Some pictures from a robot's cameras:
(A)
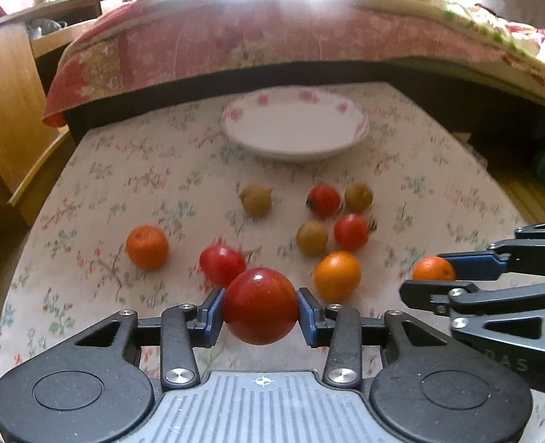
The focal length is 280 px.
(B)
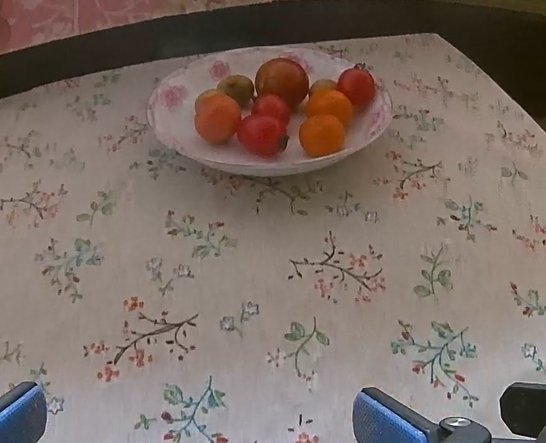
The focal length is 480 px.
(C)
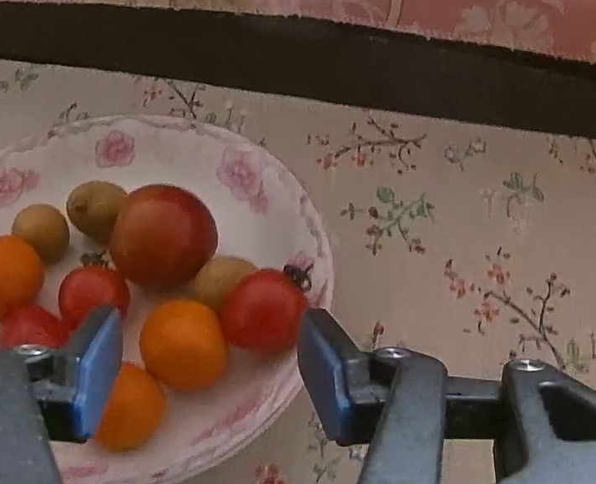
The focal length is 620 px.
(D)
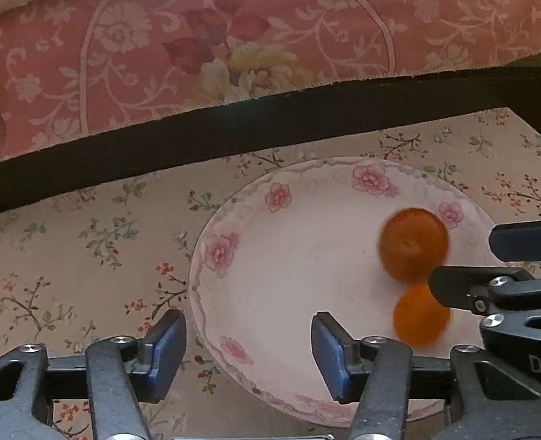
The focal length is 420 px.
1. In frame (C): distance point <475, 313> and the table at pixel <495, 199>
7 cm
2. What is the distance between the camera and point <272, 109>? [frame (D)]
32 cm
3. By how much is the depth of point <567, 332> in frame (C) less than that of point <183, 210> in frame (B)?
6 cm
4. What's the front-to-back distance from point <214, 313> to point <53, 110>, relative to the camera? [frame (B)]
17 cm
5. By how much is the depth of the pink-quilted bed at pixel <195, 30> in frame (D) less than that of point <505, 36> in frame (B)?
24 cm
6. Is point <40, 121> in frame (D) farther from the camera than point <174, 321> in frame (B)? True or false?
True
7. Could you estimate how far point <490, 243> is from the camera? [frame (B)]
29 cm
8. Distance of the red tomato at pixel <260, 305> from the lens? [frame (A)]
12 cm
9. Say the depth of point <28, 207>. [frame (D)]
32 cm
